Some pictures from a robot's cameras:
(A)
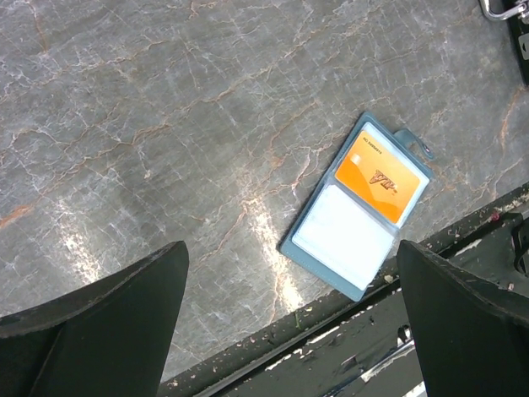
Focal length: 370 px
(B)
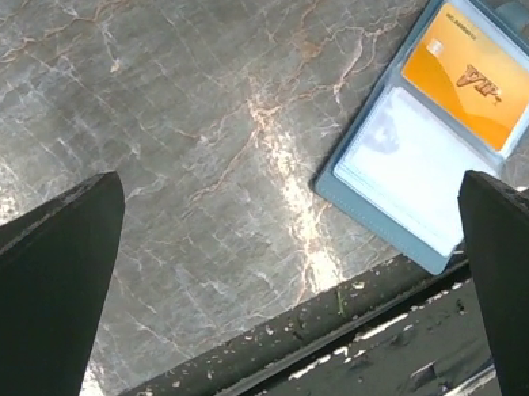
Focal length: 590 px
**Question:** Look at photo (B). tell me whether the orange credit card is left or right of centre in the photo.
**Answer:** right

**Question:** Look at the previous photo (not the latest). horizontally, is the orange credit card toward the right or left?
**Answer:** right

